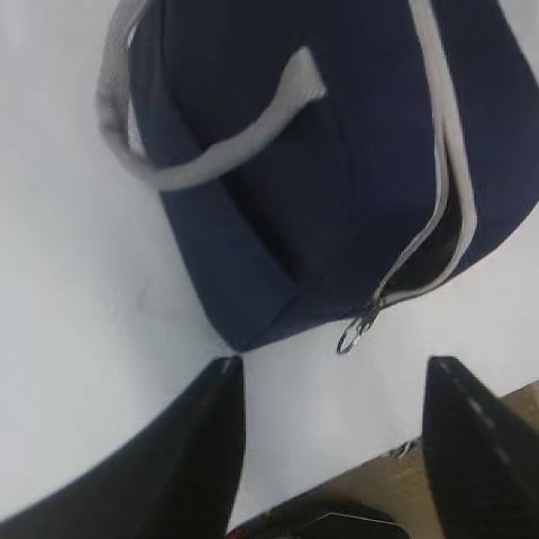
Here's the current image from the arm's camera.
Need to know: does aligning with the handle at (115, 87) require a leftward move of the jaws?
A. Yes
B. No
A
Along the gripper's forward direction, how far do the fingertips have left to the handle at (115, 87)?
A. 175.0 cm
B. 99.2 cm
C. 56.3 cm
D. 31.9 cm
D
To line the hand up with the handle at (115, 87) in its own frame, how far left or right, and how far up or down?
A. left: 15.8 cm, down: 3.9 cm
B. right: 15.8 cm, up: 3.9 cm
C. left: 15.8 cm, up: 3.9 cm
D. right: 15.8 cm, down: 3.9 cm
C
